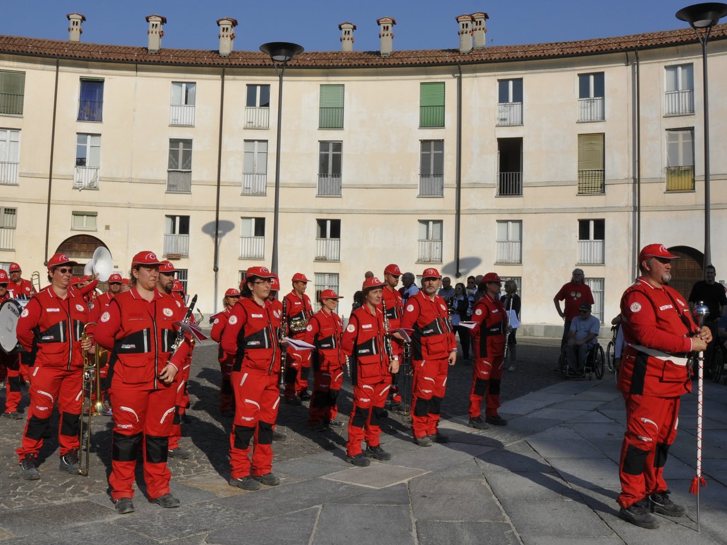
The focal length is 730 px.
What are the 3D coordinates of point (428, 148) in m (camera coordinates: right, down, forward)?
(2.91, -5.60, 32.78)

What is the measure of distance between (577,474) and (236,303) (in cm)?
381

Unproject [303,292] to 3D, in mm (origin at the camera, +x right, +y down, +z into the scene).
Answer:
(-984, 324, 11909)

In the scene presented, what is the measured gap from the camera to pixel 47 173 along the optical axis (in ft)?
106

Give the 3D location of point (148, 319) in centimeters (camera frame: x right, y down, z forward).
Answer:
(-184, 40, 618)

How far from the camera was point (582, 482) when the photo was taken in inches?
281

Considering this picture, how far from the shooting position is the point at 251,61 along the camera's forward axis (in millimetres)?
33139

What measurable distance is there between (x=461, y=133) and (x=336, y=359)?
24109mm

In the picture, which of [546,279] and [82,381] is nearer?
[82,381]

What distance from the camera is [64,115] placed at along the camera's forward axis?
32684mm

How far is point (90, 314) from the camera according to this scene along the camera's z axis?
7.28 meters

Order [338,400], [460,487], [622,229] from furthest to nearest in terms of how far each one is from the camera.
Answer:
[622,229]
[338,400]
[460,487]

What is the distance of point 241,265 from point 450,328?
2498cm

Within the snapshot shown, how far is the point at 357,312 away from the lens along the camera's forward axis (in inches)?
331

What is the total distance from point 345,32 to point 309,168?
26.9 feet

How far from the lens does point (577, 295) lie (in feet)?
52.2

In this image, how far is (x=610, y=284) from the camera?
30.4 metres

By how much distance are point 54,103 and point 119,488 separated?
101ft

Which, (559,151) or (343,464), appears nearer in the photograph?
(343,464)

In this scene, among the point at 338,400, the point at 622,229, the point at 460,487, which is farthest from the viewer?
the point at 622,229

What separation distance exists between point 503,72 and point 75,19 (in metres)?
21.3

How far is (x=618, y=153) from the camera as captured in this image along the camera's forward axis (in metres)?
30.6
